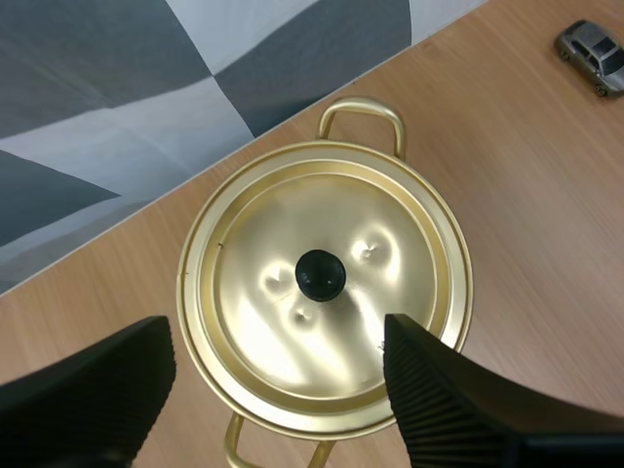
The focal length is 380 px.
Ignore everything else; how wide is the knob located at (319,276)?
a) 2.6 centimeters
b) 7.7 centimeters
c) 4.5 centimeters
d) 13.3 centimeters

a) 2.6 centimeters

Please compute the straight-line distance between the lid located at (284,323) and the knob located at (319,276).
a) 4.6 centimeters
b) 40.0 centimeters
c) 19.4 centimeters
d) 9.4 centimeters

a) 4.6 centimeters

From where this photo was taken, how far away is the knob located at (319,276)?
a) 39.4 centimeters
b) 4.6 centimeters
c) 19.3 centimeters
d) 9.4 centimeters

c) 19.3 centimeters

what is distance of the lid located at (284,323) to the camera
a) 47.3 centimeters
b) 22.0 centimeters
c) 101.6 centimeters

b) 22.0 centimeters

